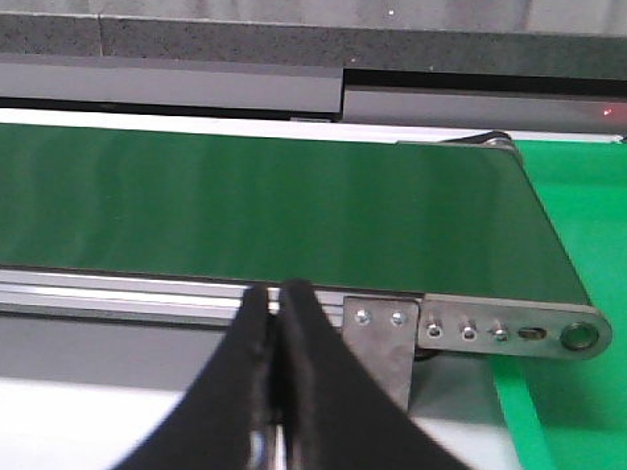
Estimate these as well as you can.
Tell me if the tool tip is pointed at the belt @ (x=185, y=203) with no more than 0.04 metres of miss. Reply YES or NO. NO
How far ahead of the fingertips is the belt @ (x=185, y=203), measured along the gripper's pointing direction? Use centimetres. Something like 22.3 centimetres.
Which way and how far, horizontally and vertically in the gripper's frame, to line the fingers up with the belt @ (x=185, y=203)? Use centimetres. The gripper should go 5.2 centimetres to the left and 7.7 centimetres down.
